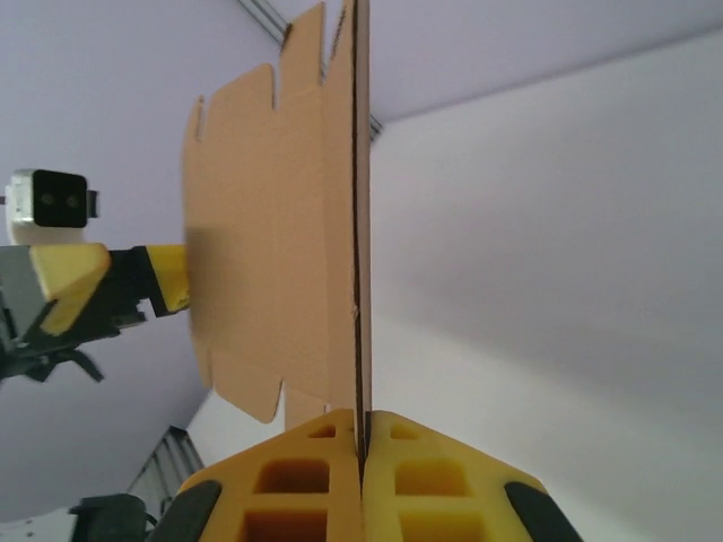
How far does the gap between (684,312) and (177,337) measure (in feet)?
2.412

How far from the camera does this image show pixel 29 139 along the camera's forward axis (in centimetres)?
64.9

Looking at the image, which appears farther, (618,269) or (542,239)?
(542,239)

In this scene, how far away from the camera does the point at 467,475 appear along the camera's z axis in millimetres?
65

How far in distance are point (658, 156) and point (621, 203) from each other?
56 millimetres

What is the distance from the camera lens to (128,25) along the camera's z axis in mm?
688

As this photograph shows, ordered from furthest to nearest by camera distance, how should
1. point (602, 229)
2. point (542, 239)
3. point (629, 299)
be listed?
point (542, 239) > point (602, 229) > point (629, 299)

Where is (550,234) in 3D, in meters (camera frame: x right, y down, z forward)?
(0.189, -0.037, 0.446)

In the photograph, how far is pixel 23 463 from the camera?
0.697 m

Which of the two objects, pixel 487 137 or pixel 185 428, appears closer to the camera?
pixel 487 137

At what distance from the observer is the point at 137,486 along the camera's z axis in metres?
0.779

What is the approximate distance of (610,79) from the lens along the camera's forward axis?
1.673 feet

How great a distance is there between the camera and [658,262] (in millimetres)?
350

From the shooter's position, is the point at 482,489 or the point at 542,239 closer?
the point at 482,489

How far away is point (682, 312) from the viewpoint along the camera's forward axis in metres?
0.317

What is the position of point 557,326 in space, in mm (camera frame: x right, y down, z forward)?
(168, 49, 381)

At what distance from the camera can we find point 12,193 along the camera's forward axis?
1.029ft

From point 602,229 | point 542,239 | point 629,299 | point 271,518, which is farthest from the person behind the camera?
point 542,239

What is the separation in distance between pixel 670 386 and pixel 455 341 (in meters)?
0.195

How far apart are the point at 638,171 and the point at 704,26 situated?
0.191 metres

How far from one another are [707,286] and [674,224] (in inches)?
2.60

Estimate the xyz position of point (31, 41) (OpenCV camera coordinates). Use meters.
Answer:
(-0.477, -0.328, 0.626)

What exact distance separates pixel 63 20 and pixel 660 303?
0.830m
